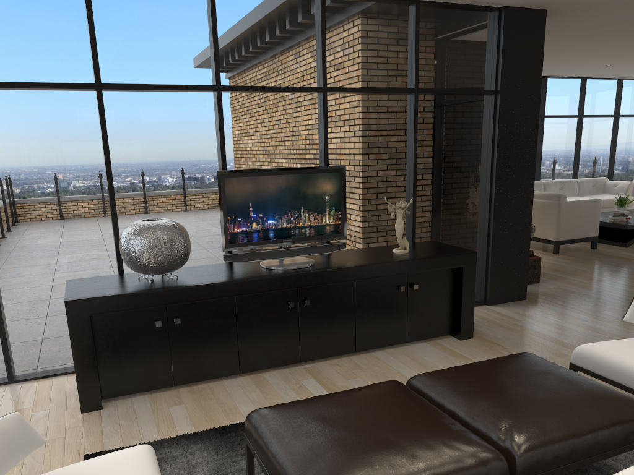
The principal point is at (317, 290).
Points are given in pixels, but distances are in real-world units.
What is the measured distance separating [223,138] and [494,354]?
8.69 feet

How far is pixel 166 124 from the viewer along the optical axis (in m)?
4.00

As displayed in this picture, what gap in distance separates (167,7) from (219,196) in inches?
54.5

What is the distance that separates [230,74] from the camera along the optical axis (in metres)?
4.10

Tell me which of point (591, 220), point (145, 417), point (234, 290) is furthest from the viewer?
point (591, 220)

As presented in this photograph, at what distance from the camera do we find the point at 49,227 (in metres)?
3.85

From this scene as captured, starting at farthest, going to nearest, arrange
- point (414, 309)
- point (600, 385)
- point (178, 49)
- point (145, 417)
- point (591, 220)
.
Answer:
point (591, 220) → point (414, 309) → point (178, 49) → point (145, 417) → point (600, 385)

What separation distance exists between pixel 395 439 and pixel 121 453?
1072 millimetres

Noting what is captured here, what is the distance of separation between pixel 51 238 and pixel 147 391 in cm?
130

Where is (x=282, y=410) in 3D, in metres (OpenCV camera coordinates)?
(-0.15, 0.53, 2.39)

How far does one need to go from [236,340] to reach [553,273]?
179 inches

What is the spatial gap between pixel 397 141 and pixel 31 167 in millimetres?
2886

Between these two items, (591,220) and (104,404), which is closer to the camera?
(104,404)

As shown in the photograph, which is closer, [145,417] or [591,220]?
[145,417]

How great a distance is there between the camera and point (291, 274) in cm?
380

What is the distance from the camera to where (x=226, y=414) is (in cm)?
339

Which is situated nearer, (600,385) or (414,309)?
(600,385)

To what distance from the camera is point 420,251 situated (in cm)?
445

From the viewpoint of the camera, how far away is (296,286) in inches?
151

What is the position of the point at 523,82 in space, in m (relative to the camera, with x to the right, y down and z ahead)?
(1.90, -1.91, 5.03)

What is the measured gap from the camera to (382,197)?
4.84 meters

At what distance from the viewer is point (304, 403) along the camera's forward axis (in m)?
2.45

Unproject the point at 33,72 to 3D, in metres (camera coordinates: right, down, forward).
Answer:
(-1.87, -1.44, 3.61)
